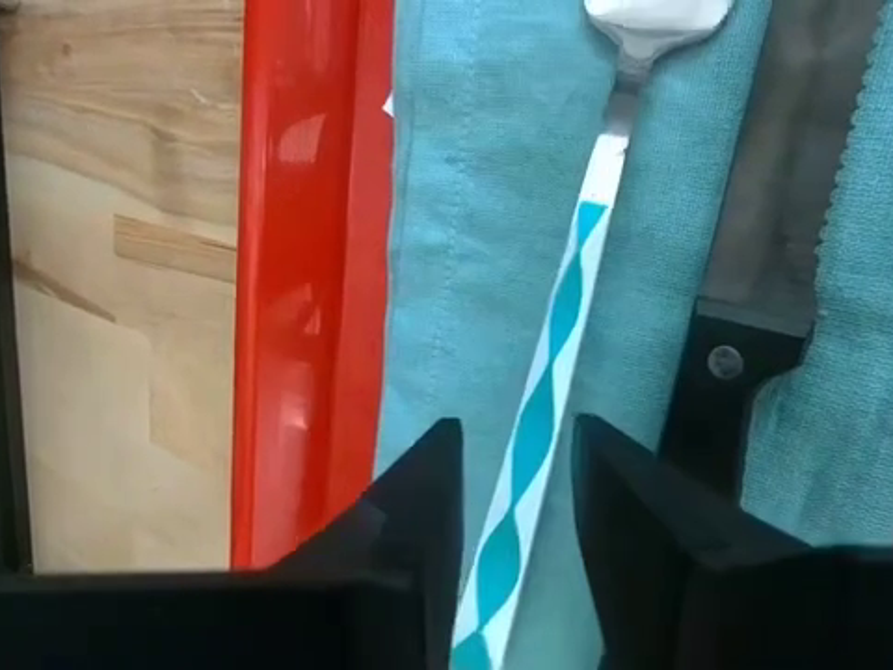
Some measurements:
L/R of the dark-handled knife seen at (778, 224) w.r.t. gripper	right
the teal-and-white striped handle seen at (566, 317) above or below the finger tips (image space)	above
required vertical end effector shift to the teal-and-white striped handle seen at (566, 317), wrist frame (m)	up: 0.015
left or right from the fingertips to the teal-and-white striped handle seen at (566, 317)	right
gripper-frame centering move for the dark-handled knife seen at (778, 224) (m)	right: 0.047, up: 0.037
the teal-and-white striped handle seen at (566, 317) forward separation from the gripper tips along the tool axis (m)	0.024
